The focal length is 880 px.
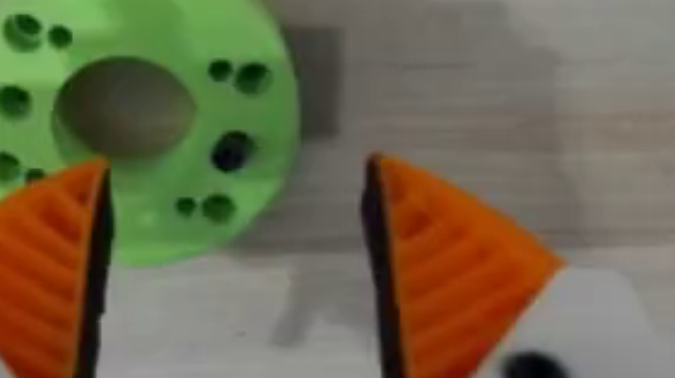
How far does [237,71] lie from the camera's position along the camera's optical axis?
21.7 cm

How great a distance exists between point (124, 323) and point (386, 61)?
0.115 meters

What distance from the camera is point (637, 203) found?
0.275 meters

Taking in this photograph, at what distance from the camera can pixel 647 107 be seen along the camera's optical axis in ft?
0.852

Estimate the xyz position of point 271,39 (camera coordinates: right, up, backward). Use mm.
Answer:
(-16, 37, -215)

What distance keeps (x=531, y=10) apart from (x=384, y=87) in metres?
0.043

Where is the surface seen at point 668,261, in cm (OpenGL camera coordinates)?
(10.0, -2.2, -28.8)

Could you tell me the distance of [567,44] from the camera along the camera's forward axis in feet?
0.810

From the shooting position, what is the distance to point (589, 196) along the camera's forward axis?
0.891 ft

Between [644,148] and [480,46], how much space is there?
0.196 feet

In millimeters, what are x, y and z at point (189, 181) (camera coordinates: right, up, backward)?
(-39, 2, -229)

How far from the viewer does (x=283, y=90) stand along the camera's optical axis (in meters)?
0.221

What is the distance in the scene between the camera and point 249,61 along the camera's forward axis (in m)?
0.216

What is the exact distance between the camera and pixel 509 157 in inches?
10.31

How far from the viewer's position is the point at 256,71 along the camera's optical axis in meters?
0.224

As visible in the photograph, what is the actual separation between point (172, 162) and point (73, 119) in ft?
0.099

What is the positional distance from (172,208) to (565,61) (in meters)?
0.114
